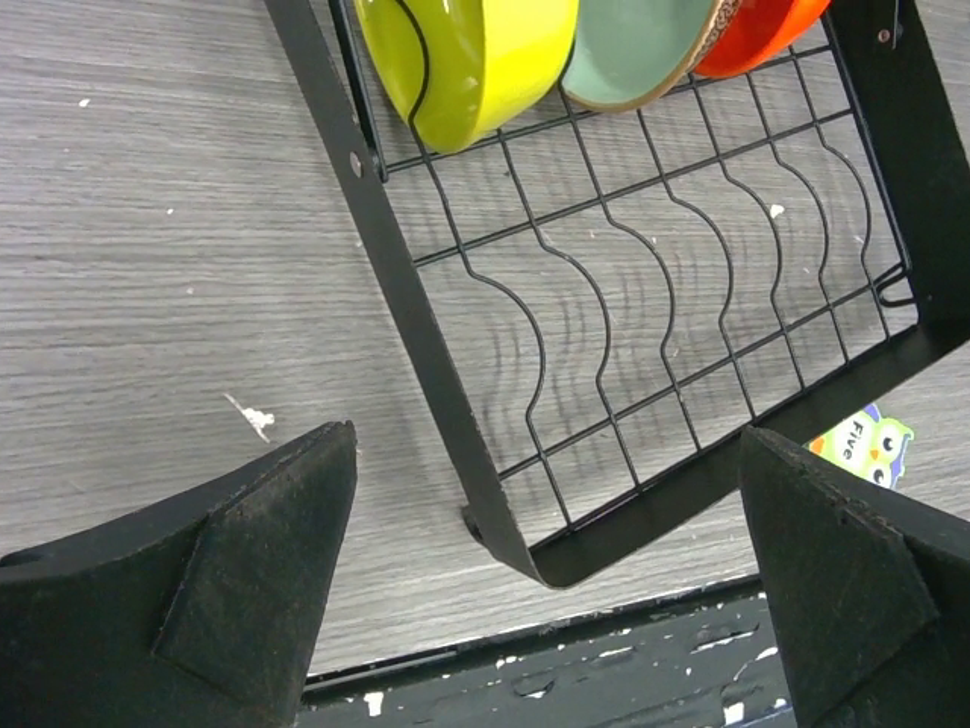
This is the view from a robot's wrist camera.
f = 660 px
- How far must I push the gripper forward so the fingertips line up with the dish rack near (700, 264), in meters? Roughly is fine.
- about 0.17 meters
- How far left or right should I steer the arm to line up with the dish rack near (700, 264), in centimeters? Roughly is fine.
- right by 8 centimeters
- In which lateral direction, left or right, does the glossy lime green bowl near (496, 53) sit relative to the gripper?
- left
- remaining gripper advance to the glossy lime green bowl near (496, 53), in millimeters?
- about 111 millimeters
